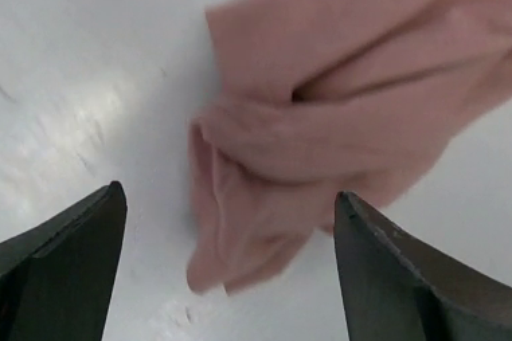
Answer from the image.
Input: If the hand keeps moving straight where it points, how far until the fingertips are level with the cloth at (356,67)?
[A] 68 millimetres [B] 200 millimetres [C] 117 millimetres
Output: C
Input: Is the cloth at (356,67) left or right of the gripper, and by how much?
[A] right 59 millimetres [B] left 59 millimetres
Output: A
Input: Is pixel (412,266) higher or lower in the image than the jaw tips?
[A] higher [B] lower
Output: B
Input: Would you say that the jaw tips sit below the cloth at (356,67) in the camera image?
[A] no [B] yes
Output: B
